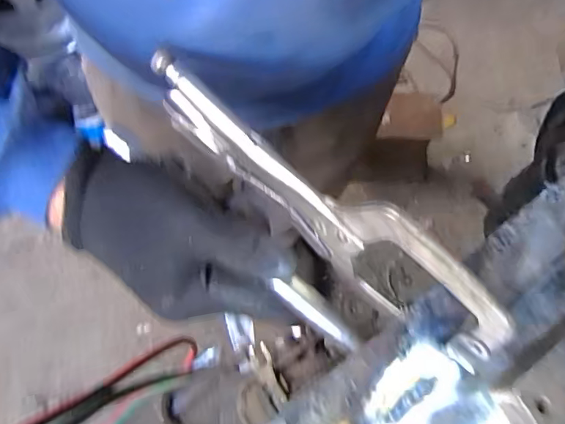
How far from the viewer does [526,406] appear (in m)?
0.248

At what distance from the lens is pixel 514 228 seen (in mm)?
316

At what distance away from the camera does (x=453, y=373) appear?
276 millimetres

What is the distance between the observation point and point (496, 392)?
26.3 centimetres

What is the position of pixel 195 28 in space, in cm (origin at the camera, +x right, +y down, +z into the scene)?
(-5.6, -11.8, 32.4)

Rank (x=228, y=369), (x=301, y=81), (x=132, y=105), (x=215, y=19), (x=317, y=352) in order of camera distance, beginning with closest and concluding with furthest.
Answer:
(x=215, y=19)
(x=301, y=81)
(x=132, y=105)
(x=317, y=352)
(x=228, y=369)

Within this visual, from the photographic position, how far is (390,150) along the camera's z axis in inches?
59.37

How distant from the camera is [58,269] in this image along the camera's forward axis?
136.7 cm

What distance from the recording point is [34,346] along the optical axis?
1.276m

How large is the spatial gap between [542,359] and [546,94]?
1.499 metres

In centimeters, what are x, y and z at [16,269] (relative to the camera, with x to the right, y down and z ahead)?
(-71.1, 15.3, 136.2)

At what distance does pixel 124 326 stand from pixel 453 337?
1.147 metres

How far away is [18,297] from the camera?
4.376 feet

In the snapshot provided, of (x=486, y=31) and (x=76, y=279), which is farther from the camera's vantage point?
(x=486, y=31)

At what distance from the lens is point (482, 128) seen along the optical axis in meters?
1.512

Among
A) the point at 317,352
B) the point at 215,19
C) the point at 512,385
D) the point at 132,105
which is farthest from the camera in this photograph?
the point at 317,352

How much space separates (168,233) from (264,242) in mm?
56

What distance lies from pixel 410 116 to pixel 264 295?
1.056m

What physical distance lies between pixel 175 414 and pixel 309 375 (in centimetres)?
56.3

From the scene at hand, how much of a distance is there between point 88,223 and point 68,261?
46.70 inches

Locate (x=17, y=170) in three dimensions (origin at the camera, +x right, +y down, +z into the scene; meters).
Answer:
(-0.148, -0.023, 0.284)

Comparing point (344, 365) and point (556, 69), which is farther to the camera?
point (556, 69)
